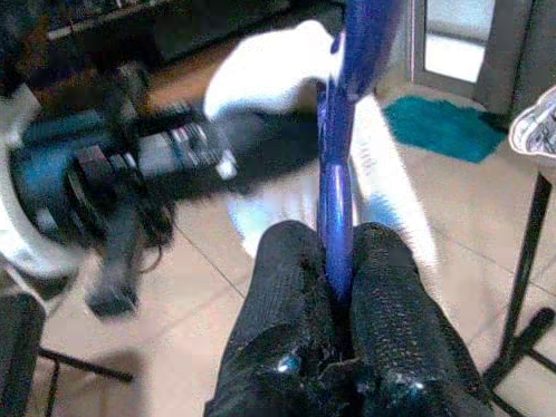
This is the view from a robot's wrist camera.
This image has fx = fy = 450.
**Estimate how far from the lens the spot at (323, 245) is. Give it in millimeters. Return JSON.**
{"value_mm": 83}

**Is it the case that the spot at (347, 42) is closer to the camera than the spot at (127, 240)? Return JSON.**
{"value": true}

**From the camera's viewpoint, is the spot at (543, 307) closer in than the spot at (483, 393)? Return JSON.**
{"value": false}

**Distance of the spot at (543, 307) relative to the spot at (127, 240) (millimeters)? Return JSON.**
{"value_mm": 1046}

**Not the pixel distance, the real one: how far is the spot at (347, 42) from the spot at (483, 393) (millimeters)? Return JSON.**
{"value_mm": 54}

**How far is it from the spot at (374, 341) over to the spot at (352, 294) (millimeters)? Return JSON.**
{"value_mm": 13}

**What distance separates the spot at (352, 294) from the camera (millimeters)? Return JSON.**
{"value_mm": 73}

